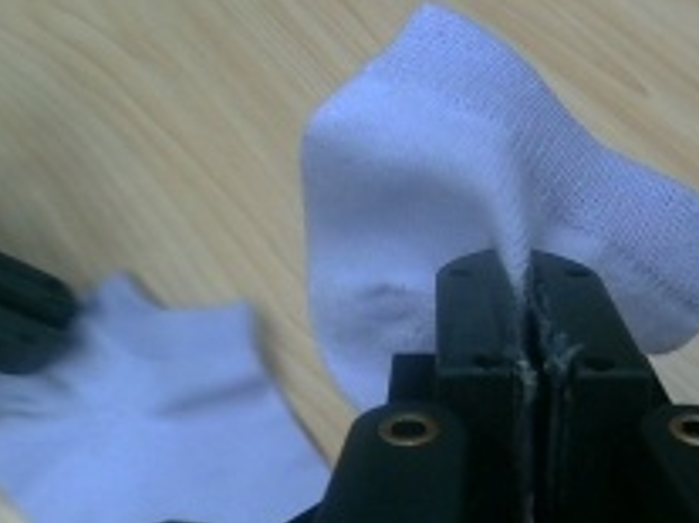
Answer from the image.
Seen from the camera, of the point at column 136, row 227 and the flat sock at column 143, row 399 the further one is the point at column 136, row 227.
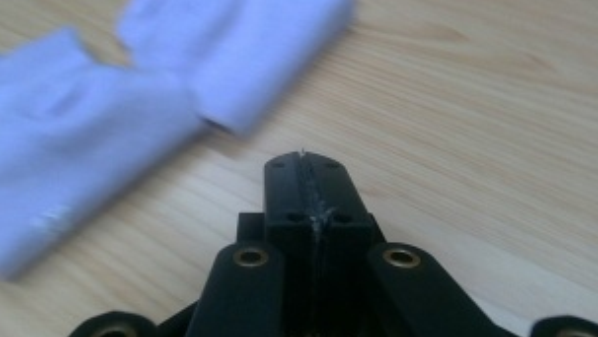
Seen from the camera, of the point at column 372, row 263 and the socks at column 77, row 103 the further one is the socks at column 77, row 103.
